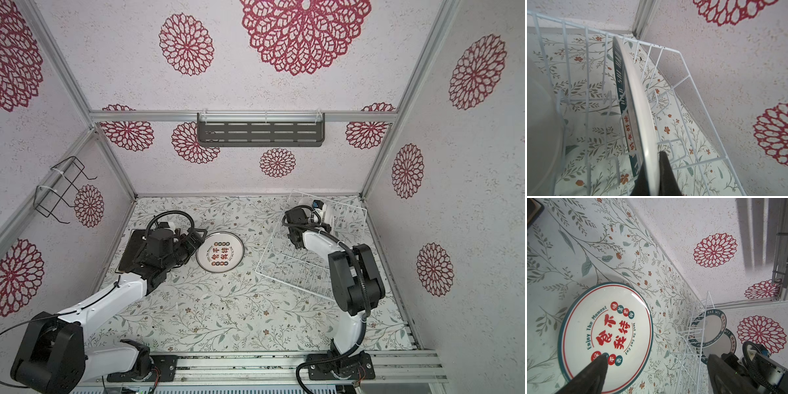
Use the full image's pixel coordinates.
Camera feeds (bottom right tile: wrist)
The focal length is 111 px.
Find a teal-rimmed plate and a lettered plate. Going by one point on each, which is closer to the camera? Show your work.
Teal-rimmed plate: at (725, 344), depth ≈ 45.7 cm
Lettered plate: at (605, 336), depth ≈ 22.6 cm
Compare the depths: 22.6 < 45.7
Answer: lettered plate
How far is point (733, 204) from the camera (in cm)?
34.3
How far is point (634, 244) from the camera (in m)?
0.338
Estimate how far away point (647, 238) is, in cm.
39.7
